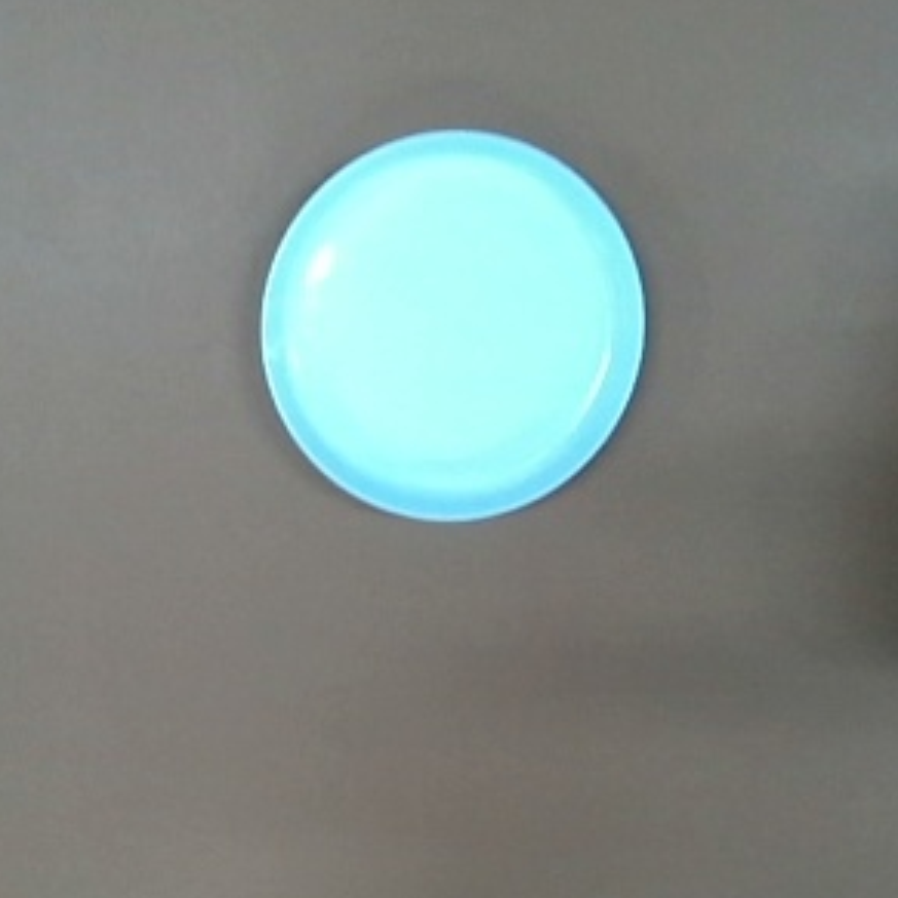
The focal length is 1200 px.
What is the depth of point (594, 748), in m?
0.64
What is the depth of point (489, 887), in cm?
66.5
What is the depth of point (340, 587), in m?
0.63
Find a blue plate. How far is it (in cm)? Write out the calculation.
Position in the image: (452, 297)
Endpoints: (453, 131), (453, 519)
Apparent size = 519 - 131 = 388 px
Actual size ~ 18.7 cm
Distance = focal length * actual size / apparent size = 1200 * 18.7 / 388 = 57.8 cm
